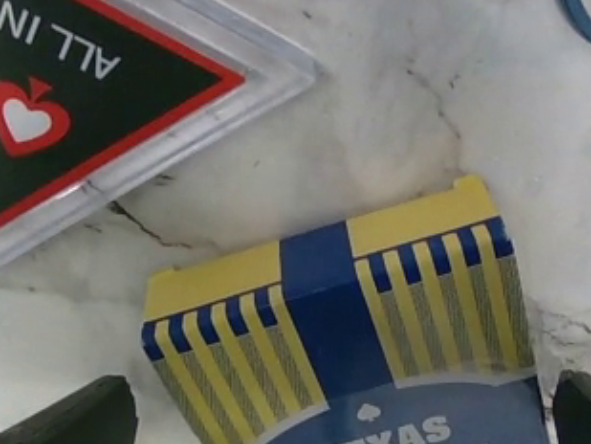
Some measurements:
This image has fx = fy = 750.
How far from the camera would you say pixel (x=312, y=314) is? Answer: 127 millimetres
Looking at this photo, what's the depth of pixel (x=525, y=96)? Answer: 131 millimetres
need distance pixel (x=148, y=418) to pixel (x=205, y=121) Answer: 73 millimetres
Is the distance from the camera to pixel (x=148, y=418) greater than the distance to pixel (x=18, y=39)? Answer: Yes
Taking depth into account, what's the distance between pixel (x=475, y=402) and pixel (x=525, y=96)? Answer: 57 millimetres
